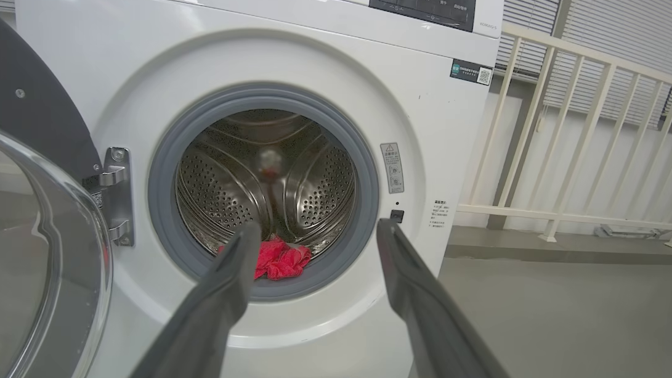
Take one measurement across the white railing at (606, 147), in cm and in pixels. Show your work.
Actual size: about 87.1 cm
Edge pixels: (588, 222), (629, 61)
Size in the image = sqrt((629 - 588)^2 + (222 - 61)^2) = 166 px
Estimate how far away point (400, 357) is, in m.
0.57
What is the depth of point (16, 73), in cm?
23.5
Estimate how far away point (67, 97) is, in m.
0.29
